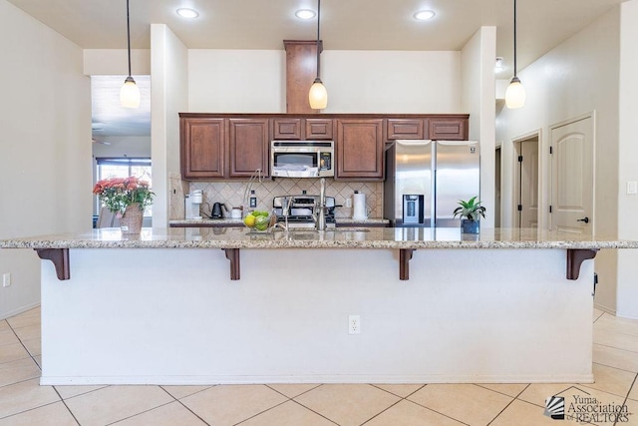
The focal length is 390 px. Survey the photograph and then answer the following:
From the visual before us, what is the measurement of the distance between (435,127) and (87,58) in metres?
4.15

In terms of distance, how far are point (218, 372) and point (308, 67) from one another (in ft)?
11.1

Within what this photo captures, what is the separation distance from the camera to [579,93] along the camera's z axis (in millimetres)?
4031

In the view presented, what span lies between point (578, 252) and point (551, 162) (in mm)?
2875

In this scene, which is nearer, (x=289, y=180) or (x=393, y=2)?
(x=393, y=2)

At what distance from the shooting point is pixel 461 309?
226 cm

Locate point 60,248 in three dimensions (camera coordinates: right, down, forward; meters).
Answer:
(-1.43, 0.20, 2.14)

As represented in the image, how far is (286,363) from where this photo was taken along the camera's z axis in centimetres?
227

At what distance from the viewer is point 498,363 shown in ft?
7.43

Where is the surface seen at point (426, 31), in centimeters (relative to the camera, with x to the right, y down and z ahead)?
(114, -193, 411)

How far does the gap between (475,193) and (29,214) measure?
441 centimetres

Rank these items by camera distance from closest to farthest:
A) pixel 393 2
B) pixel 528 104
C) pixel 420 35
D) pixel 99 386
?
pixel 99 386 → pixel 393 2 → pixel 420 35 → pixel 528 104

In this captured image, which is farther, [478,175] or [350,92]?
[350,92]

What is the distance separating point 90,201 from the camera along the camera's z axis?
4.68 m

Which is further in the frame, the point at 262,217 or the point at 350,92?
the point at 350,92

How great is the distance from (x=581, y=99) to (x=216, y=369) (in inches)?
169

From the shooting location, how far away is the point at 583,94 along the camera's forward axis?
13.0 ft

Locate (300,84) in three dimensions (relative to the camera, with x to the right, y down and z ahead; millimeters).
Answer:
(-210, -1464, 4391)

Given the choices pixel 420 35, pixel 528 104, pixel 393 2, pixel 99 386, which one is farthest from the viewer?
pixel 528 104

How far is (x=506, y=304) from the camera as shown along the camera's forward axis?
7.39 feet

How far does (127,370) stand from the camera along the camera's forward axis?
226 centimetres

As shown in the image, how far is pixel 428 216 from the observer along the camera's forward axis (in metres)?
3.94

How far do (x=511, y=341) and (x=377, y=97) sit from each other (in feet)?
10.7
